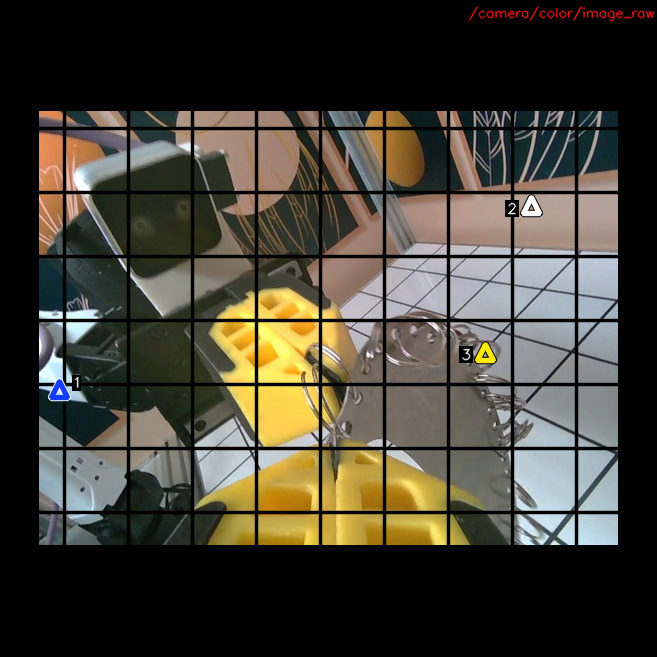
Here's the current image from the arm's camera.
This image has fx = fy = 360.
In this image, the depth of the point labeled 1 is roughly 0.27 m.
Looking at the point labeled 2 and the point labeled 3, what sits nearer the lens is the point labeled 3.
